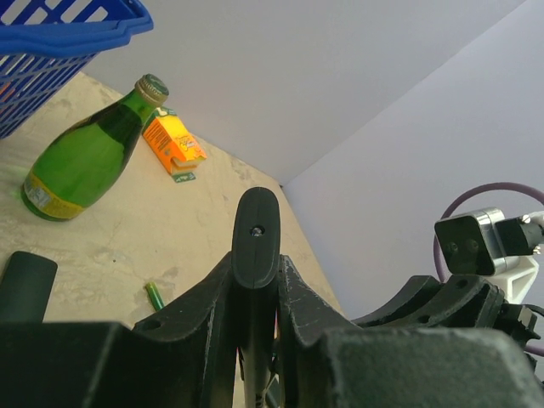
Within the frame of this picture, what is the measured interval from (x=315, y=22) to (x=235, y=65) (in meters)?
0.180

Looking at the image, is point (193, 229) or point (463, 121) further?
point (463, 121)

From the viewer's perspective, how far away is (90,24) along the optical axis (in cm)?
22.8

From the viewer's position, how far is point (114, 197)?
0.442 metres

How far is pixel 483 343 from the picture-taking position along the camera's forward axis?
3.3cm

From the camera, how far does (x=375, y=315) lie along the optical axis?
0.673 ft

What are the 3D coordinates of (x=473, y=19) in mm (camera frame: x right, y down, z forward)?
(501, -478, 838)

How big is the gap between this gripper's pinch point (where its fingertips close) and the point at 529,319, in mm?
146

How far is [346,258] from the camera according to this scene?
36.21 inches

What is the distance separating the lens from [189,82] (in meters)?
0.657

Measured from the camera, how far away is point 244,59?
2.174ft

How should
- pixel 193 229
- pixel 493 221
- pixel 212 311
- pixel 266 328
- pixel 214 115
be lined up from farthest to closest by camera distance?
pixel 214 115
pixel 193 229
pixel 493 221
pixel 266 328
pixel 212 311

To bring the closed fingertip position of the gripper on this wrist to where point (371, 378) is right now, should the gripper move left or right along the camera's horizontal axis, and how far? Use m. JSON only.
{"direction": "right", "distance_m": 0.017}

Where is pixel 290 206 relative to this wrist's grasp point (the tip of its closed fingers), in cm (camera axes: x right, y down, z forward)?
(4.8, -2.6, 87.9)

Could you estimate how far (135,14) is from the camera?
31.8cm

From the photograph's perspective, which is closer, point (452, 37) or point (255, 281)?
point (255, 281)

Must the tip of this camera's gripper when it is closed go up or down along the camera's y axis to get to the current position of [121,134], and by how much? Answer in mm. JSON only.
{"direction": "up", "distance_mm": 92}

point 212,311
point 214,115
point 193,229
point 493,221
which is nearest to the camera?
point 212,311

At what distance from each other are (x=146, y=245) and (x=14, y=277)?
169mm

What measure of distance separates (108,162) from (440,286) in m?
0.305

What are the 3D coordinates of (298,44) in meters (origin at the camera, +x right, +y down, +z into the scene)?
(0.044, -0.337, 0.685)

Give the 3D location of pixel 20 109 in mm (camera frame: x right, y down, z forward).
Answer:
(-238, -90, 304)

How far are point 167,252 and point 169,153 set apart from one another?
19.5 centimetres

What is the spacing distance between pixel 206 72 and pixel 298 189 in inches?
20.06

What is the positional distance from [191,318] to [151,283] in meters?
0.349

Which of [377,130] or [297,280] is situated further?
[377,130]

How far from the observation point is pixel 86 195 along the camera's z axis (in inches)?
13.12
